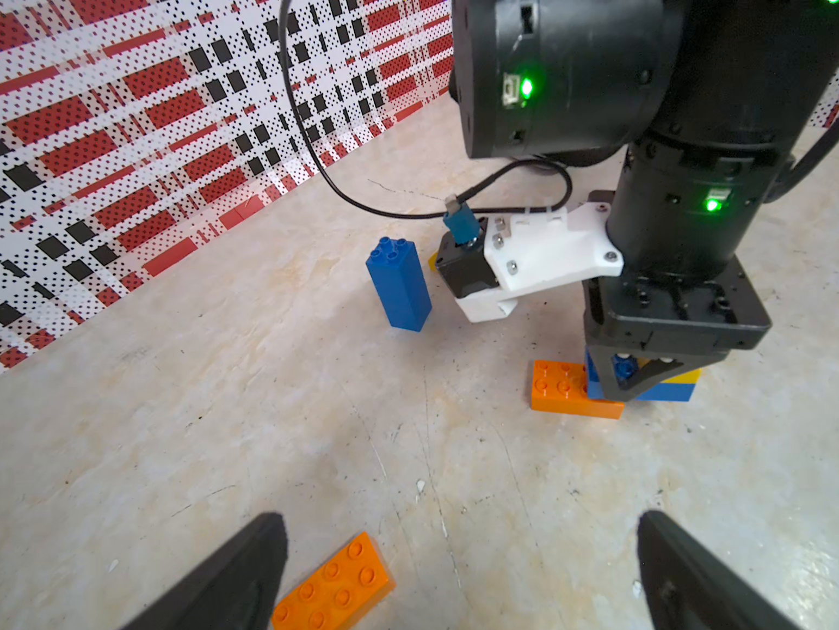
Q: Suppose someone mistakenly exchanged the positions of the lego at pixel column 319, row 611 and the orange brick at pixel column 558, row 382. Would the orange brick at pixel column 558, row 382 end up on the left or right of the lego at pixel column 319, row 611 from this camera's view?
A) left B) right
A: A
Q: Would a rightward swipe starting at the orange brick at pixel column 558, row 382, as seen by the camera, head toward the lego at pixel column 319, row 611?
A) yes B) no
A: B
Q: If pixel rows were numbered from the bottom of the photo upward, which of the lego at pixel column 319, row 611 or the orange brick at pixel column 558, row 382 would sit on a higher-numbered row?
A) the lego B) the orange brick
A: B
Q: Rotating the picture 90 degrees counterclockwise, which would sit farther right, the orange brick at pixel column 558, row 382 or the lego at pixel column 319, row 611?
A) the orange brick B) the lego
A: B
